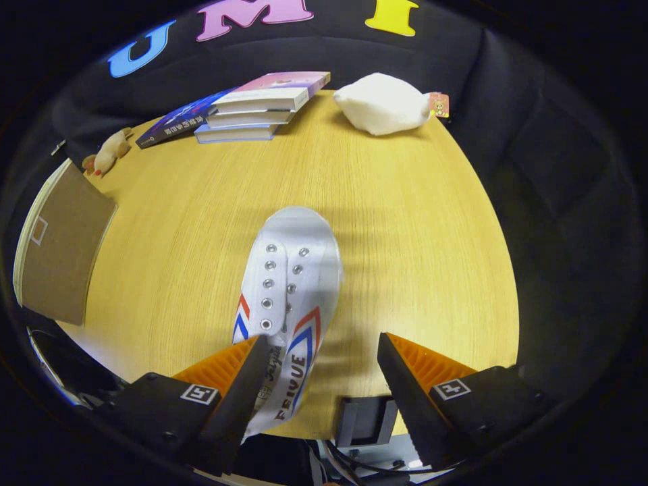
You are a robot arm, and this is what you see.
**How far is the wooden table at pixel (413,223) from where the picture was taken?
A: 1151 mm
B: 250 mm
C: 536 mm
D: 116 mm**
B: 250 mm

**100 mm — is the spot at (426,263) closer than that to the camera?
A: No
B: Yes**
A: No

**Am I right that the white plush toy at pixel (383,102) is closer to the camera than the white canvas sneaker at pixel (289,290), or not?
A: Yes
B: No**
B: No

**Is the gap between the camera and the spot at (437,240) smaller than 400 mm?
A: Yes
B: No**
A: Yes

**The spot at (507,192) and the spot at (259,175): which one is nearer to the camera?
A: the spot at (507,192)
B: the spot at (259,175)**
B: the spot at (259,175)

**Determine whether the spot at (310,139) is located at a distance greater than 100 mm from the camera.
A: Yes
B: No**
A: Yes

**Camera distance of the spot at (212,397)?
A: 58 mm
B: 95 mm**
A: 58 mm

